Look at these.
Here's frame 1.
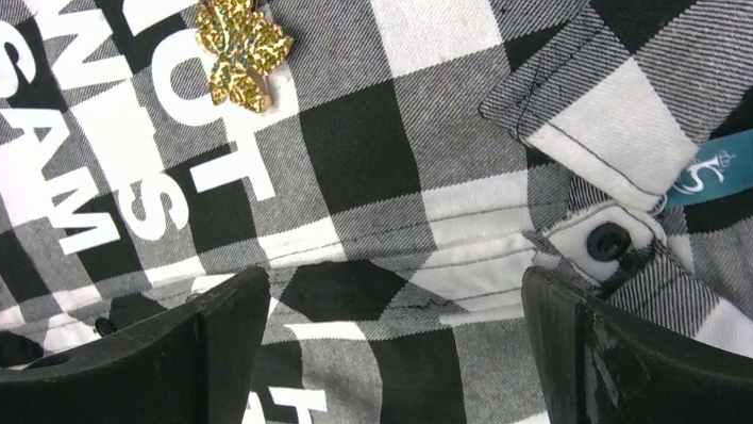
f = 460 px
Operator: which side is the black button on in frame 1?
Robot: right
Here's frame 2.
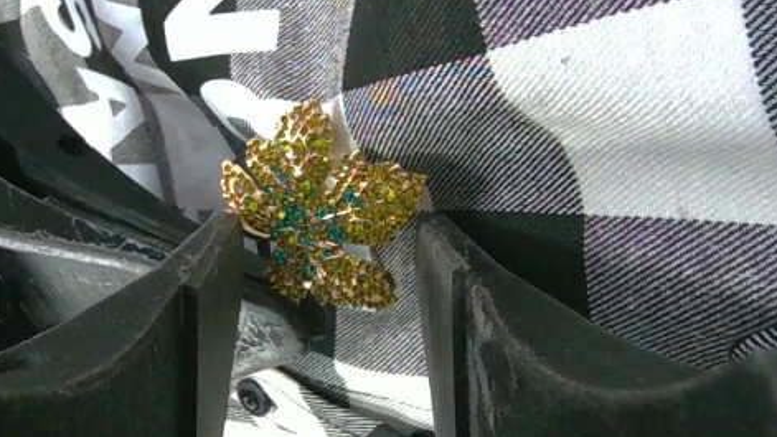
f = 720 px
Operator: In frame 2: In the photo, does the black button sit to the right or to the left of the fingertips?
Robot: left
